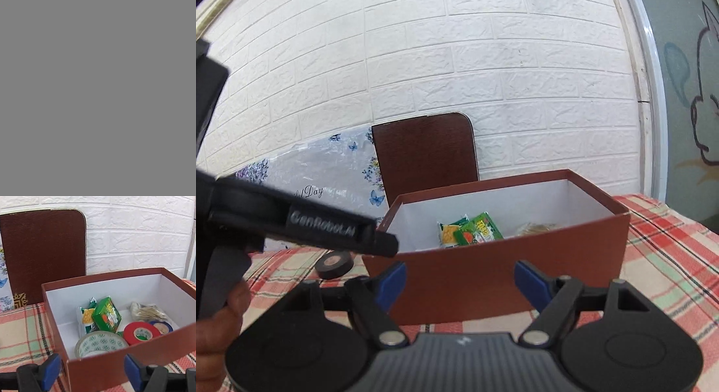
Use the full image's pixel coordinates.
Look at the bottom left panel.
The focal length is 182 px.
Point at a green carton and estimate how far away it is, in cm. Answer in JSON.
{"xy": [107, 315], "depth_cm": 33.1}
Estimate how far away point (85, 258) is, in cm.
46.7
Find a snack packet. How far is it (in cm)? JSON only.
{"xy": [85, 318], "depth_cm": 32.0}
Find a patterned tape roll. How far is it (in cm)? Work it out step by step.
Position in the image: (101, 344)
Edge pixels: (74, 348), (121, 337)
Apparent size = sqrt((121 - 74)**2 + (348 - 337)**2) = 48 px
True size ~ 7.7 cm
Distance = focal length * true size / apparent size = 182 * 7.7 / 48 = 29.2 cm
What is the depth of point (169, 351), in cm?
25.4
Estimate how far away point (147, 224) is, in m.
0.486
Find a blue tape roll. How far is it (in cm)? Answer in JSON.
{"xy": [162, 326], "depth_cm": 34.5}
